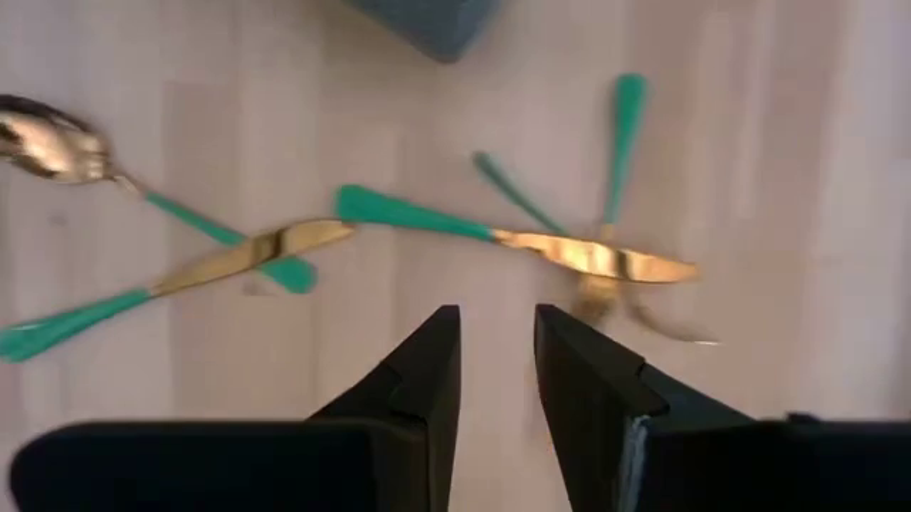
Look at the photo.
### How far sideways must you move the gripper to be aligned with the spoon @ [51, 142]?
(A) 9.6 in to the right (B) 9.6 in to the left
B

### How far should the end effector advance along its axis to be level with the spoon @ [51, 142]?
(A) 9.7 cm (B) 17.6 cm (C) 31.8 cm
B

